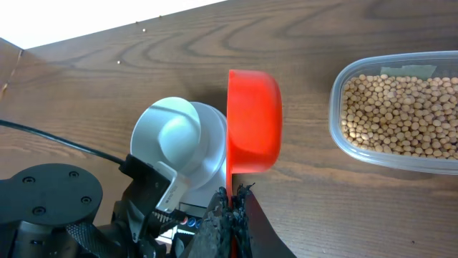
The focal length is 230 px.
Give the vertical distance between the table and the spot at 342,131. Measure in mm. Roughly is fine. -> 66 mm
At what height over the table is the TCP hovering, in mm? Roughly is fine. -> 242 mm
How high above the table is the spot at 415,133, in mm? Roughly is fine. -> 55 mm
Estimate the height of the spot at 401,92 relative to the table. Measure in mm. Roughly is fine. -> 53 mm
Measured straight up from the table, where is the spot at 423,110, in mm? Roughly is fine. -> 52 mm
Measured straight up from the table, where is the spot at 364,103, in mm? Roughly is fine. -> 55 mm
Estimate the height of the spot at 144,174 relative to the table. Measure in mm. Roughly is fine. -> 141 mm
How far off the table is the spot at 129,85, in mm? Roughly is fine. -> 0 mm
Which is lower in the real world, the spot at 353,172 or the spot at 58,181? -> the spot at 353,172
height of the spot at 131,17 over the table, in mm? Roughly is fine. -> 18 mm
